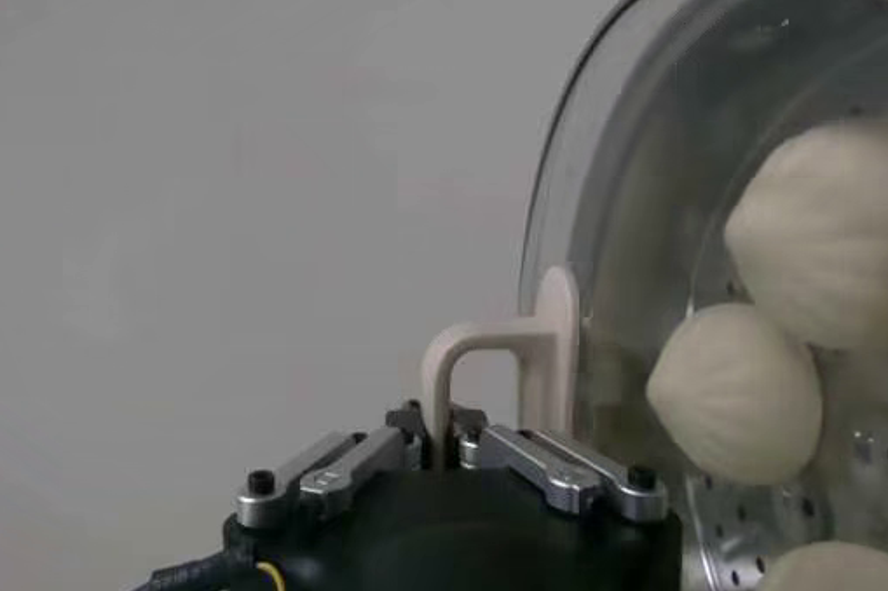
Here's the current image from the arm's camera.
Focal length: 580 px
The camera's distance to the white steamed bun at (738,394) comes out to 23 cm.
